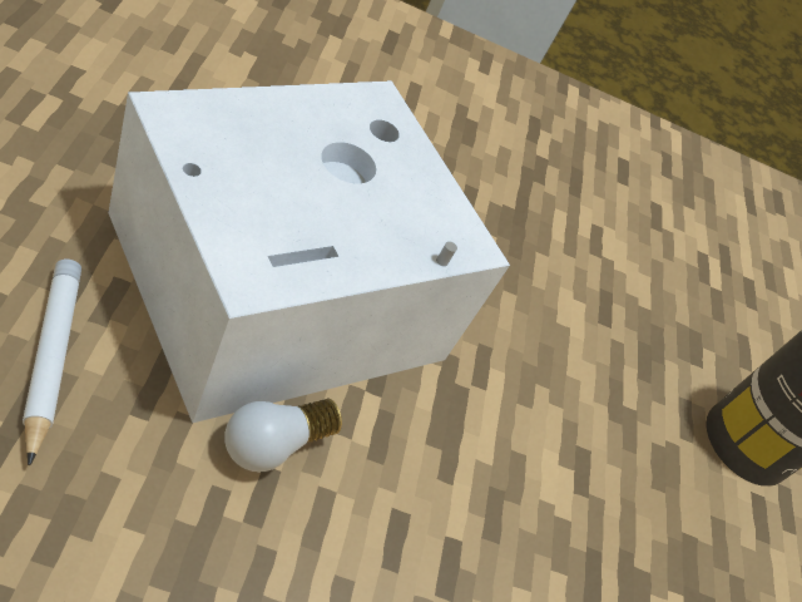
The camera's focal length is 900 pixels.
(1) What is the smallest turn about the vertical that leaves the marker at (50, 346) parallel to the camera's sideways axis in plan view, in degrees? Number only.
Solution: 85
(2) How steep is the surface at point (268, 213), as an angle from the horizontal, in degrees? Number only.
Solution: 0
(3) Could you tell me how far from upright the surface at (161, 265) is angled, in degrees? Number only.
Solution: 0
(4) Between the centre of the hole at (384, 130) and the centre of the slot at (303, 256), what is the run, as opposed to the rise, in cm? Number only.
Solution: 10
